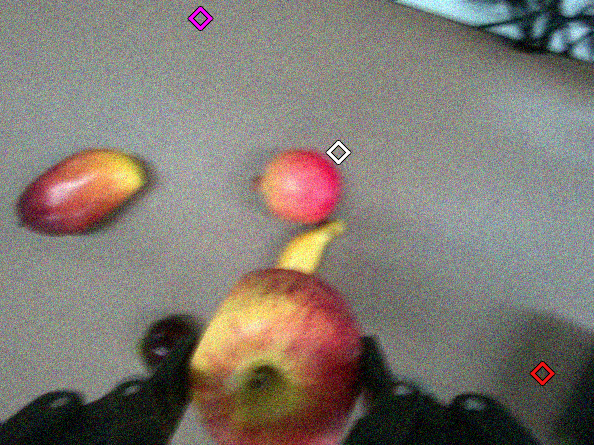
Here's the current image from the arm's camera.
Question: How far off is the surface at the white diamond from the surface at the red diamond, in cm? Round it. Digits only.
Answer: 38

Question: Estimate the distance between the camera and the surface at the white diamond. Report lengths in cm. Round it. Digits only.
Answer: 40

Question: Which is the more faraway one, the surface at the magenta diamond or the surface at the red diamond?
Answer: surface at the red diamond

